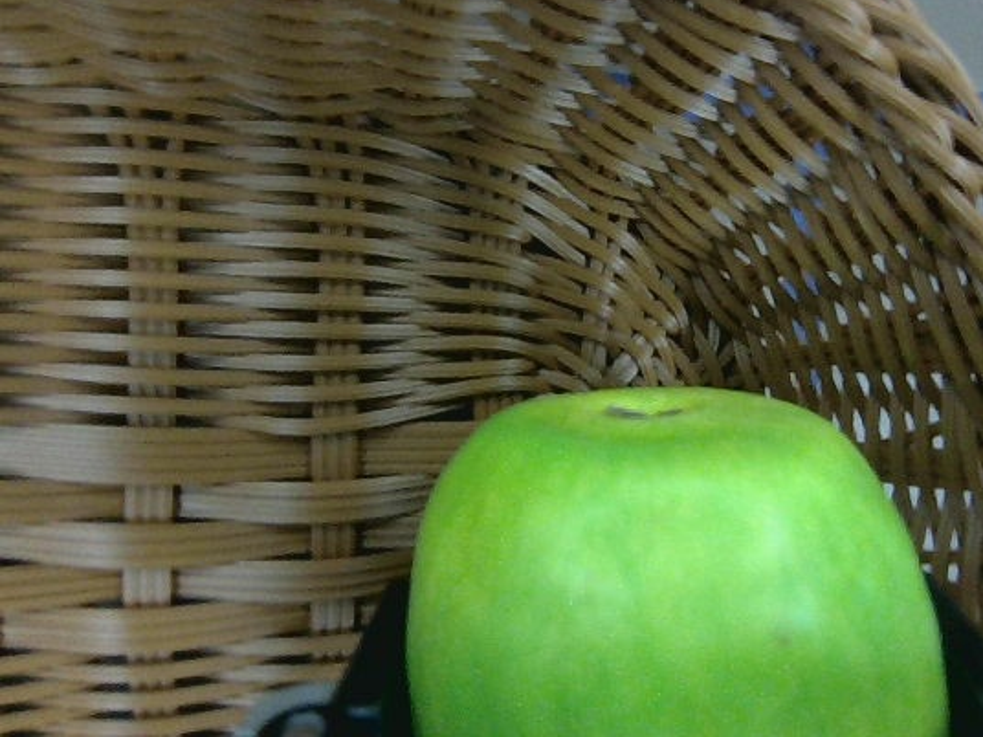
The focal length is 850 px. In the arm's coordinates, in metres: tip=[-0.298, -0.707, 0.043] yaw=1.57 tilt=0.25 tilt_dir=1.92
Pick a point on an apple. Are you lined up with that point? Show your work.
Apple: at (650, 561)
Spot straight below the gripper: (612, 553)
Error right in the picture ~ -0.013 m (measured parallel to the ground, though from here the point appears right of the landing spot)
Error up in the picture ~ 0.023 m
Picture right, in the arm's axes = (cos(yaw), sin(yaw)) = (cos(1.57), sin(1.57)) = (0.001, 1.000)
Picture up, in the arm's axes = (-sin(yaw), cos(yaw)) = (-1.000, 0.001)
Move = error right * picture right + error up * picture up = -0.013 * (0.001, 1.000) + 0.023 * (-1.000, 0.001) = (-0.023, -0.013) m
Goal = tip + move = (-0.298, -0.707) + (-0.023, -0.013) = (-0.321, -0.720) m
Length of the move = sqrt((-0.023)**2 + (-0.013)**2) = 0.026 m
Lined up (within 0.02 m)? 0.026 >= 0.02, so no
